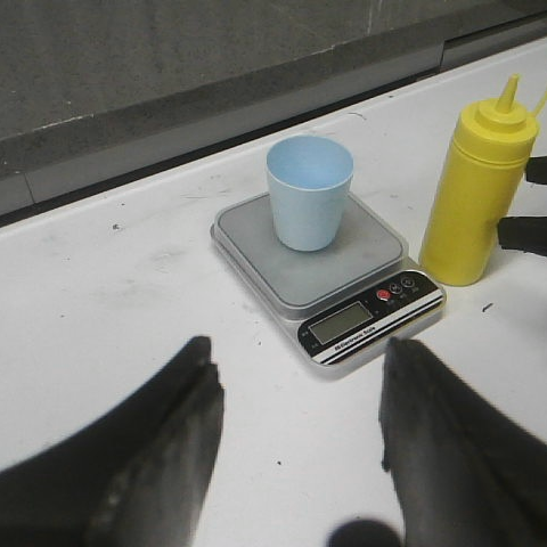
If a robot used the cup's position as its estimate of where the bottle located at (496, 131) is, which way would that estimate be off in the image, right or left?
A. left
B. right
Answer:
A
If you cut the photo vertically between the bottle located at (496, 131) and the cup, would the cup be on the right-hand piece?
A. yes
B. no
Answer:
B
